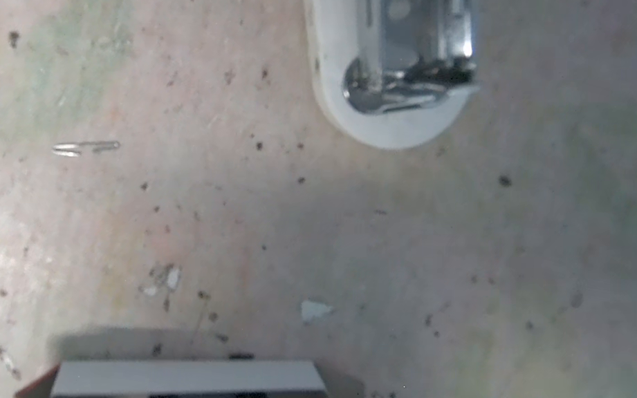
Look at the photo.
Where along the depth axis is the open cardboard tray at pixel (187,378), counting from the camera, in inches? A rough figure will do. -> about 4 in
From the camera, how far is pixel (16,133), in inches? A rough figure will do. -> about 3 in
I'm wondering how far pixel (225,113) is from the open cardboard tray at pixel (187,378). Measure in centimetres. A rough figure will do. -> about 5 cm
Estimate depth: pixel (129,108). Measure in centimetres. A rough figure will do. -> about 8 cm
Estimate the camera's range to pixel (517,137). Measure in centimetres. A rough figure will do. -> about 10 cm
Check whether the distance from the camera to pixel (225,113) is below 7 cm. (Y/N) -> N
